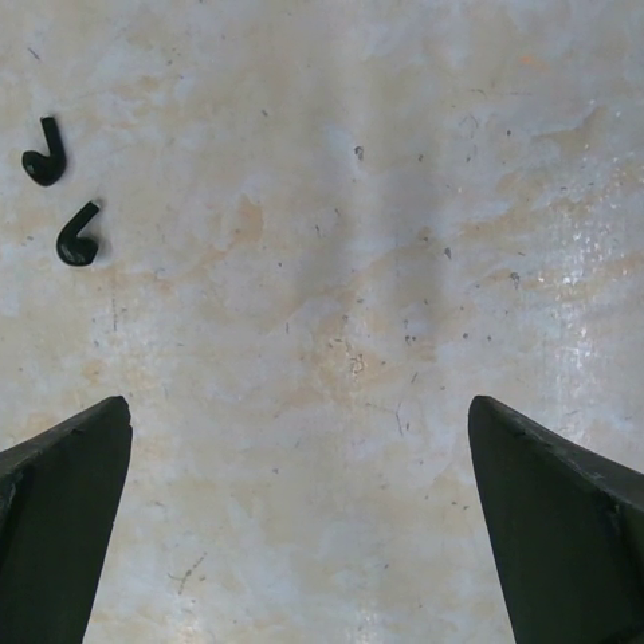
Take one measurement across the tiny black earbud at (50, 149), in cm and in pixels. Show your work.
Actual size ≈ 2.5 cm
Endpoints: (34, 180), (60, 133)
Size in pixels = √((60 - 34)² + (180 - 133)²) = 54 px
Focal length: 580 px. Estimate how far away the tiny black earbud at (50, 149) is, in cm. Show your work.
Distance from the camera = focal length × actual size / size in pixels = 580 × 2.5 / 54 = 26.9 cm
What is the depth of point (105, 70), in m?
0.259
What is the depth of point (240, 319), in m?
0.272
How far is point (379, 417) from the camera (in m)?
0.269
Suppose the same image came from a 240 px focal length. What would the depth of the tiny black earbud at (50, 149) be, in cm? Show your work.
Distance from the camera = focal length × actual size / size in pixels = 240 × 2.5 / 54 = 11.1 cm
